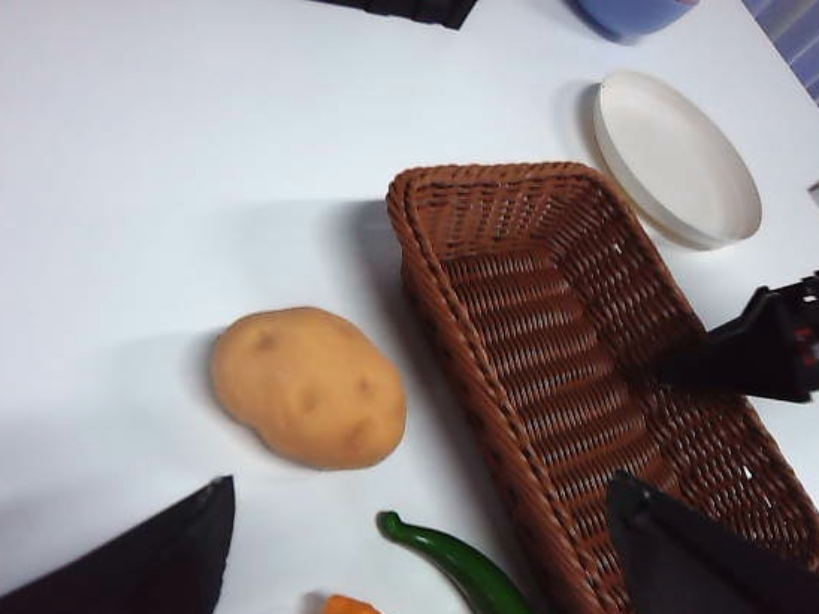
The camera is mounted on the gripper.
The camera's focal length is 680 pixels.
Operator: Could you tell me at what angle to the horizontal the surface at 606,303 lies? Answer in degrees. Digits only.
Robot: 73
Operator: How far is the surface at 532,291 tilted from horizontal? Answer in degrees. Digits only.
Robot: 2
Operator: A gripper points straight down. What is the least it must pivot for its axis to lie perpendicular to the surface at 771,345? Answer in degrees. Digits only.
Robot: 82
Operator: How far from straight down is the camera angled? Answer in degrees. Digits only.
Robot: 43
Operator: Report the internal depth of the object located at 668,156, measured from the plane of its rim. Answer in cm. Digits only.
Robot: 1.7
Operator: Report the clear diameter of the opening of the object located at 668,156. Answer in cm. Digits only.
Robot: 19.0
